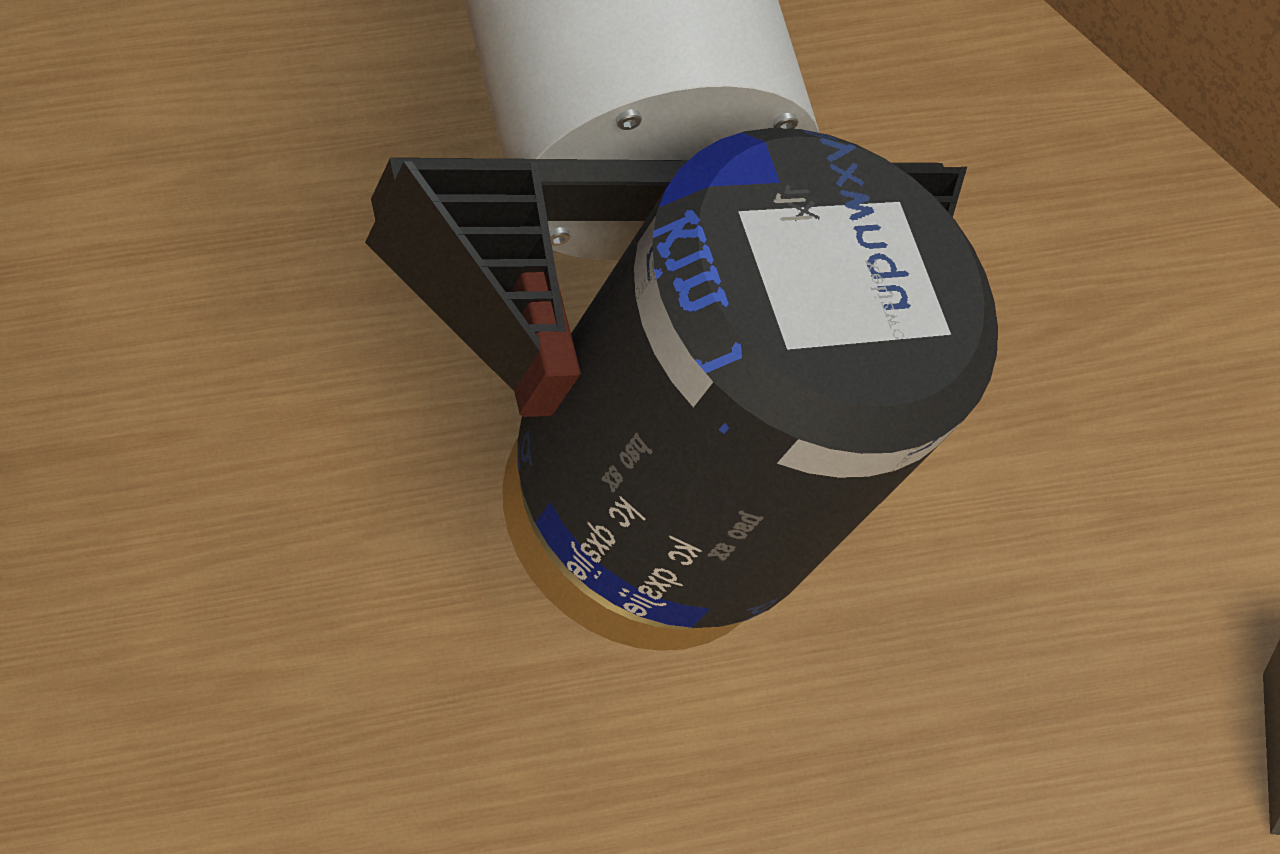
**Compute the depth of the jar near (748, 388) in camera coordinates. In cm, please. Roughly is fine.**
The depth is 38 cm.

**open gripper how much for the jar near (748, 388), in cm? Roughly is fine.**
The jar near (748, 388): about 6 cm.

